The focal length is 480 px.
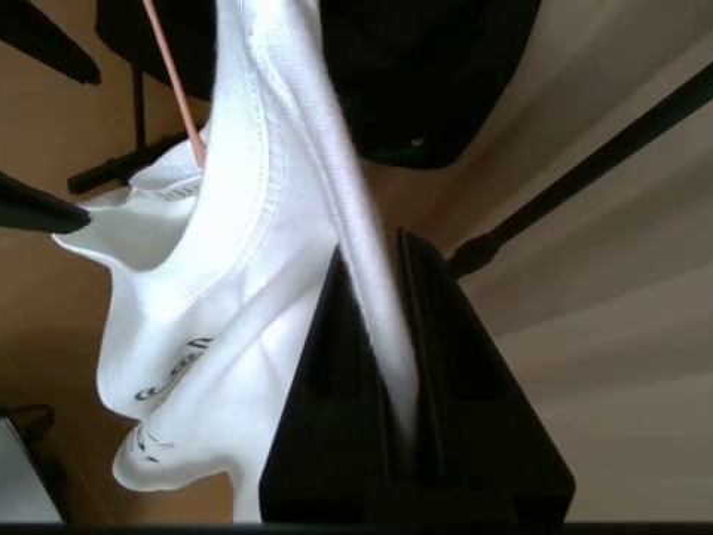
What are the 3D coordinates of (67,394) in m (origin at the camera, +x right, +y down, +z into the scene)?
(-0.613, 0.269, 1.001)

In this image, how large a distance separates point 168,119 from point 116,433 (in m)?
0.780

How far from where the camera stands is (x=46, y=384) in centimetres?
99.5

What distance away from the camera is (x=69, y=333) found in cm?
103.8

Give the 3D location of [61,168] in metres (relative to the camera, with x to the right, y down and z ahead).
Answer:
(-0.703, -0.236, 1.125)

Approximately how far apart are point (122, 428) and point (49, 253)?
1.411ft

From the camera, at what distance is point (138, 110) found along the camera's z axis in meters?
1.229

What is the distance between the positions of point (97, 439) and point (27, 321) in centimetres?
29.6

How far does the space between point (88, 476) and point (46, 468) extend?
8.1 cm

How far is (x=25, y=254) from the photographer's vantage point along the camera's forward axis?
1.059m

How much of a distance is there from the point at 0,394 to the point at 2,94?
708mm

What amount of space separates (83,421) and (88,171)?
1.887 feet

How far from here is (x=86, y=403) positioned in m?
1.010

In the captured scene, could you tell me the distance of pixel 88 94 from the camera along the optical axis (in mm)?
1205

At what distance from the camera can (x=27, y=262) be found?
1.055 metres

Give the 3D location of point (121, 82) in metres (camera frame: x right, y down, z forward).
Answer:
(-0.618, -0.485, 1.241)

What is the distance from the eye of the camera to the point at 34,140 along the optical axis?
44.21 inches

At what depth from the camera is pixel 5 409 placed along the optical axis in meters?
0.958
